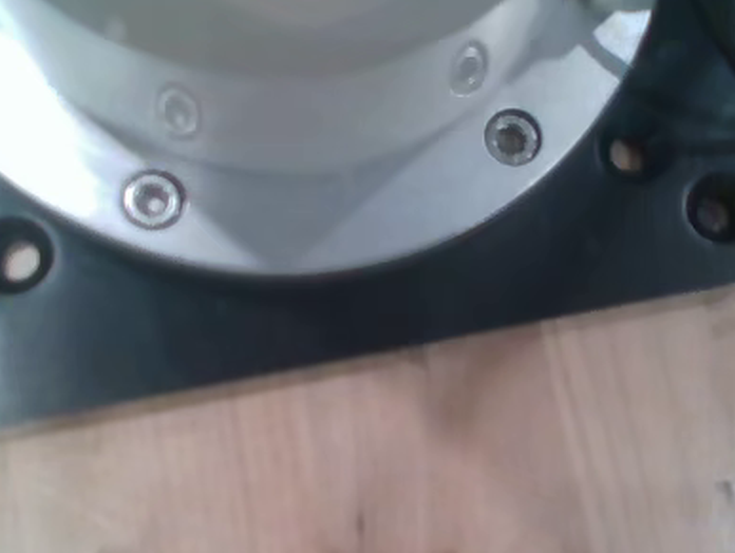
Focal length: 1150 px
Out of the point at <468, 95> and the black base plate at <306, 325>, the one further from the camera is the black base plate at <306, 325>.
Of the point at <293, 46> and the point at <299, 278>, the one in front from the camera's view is the point at <293, 46>.
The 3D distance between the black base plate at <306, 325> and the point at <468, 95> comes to 2in.
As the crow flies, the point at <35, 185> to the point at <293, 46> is 3in.
